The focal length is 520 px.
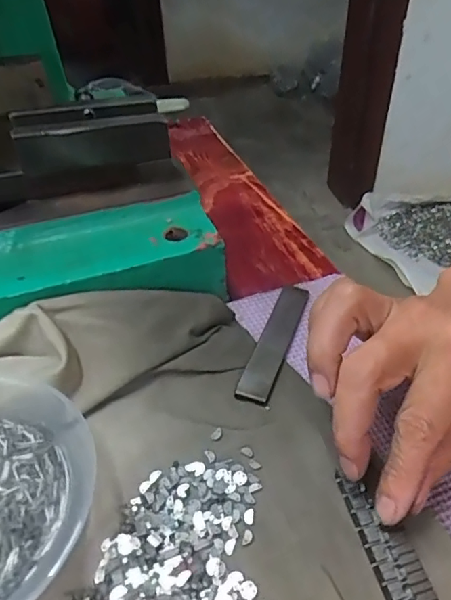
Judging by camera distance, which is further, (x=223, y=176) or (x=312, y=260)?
(x=223, y=176)

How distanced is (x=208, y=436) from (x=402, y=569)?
0.109 meters

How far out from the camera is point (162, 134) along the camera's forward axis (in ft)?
1.063

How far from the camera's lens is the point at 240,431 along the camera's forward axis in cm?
26.9

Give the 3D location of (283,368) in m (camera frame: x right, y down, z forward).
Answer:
(0.037, 0.040, 0.303)

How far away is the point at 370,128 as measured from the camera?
1.598 metres

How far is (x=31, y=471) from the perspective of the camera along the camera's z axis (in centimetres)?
23.5

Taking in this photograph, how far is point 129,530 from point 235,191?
0.312 meters

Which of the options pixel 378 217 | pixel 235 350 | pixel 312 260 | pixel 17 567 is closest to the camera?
pixel 17 567

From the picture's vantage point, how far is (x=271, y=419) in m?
0.277

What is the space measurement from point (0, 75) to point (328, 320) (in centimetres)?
23.5

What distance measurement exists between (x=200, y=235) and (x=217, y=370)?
84 mm

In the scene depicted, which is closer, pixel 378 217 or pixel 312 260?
pixel 312 260

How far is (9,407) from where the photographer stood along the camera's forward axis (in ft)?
0.853

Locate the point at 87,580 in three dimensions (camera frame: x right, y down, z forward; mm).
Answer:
(-54, 115, 223)

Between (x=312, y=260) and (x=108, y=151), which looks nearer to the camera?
(x=108, y=151)

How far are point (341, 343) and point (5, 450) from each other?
15.5cm

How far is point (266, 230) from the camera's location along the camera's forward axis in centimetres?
42.7

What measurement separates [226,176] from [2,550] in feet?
1.180

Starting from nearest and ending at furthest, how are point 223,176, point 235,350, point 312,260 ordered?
point 235,350
point 312,260
point 223,176

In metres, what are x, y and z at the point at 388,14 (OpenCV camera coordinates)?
(0.434, -0.749, 1.303)

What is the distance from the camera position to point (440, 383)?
209 mm

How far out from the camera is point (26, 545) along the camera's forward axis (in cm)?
21.0
